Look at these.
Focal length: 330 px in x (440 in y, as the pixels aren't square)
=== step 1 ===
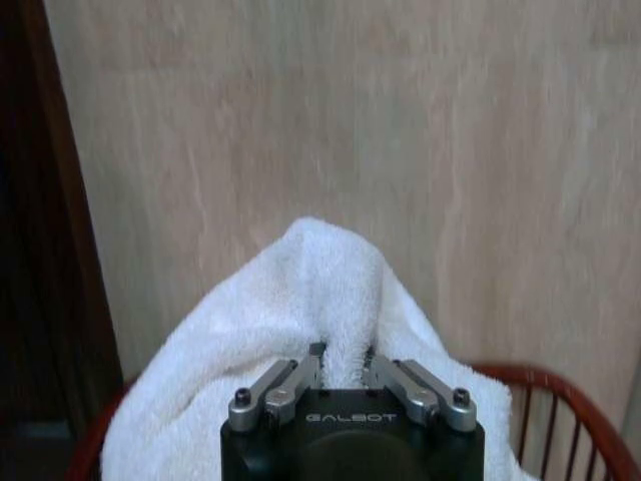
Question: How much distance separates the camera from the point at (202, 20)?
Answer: about 246 mm

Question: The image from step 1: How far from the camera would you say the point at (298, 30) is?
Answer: about 246 mm

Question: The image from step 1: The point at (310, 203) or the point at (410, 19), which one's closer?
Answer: the point at (410, 19)

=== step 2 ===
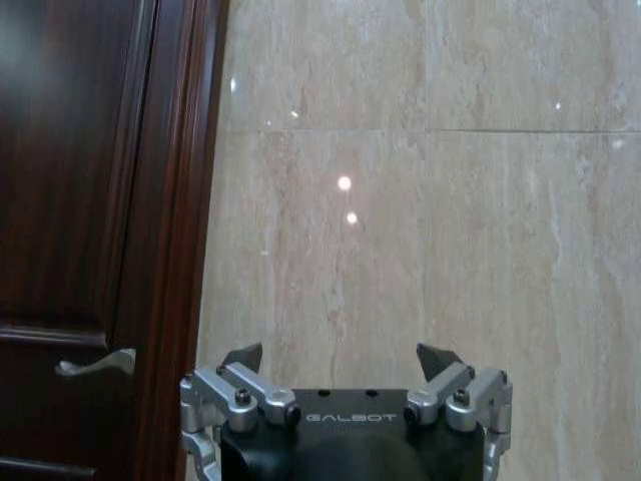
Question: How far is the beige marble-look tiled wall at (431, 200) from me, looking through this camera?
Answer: about 355 mm

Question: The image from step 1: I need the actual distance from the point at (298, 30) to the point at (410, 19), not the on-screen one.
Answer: about 83 mm

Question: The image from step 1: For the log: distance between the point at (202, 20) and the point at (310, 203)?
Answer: about 134 mm

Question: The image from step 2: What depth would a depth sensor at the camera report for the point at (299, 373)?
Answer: about 346 mm

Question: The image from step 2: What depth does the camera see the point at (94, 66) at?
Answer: about 562 mm

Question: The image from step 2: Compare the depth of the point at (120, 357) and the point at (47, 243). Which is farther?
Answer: the point at (47, 243)

